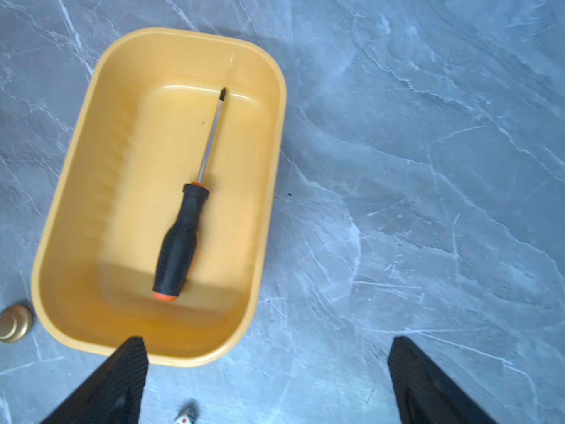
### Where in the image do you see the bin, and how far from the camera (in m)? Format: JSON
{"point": [160, 36], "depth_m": 0.233}

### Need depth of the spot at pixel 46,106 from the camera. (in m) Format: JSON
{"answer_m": 0.285}

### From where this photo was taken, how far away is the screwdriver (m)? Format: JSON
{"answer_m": 0.246}

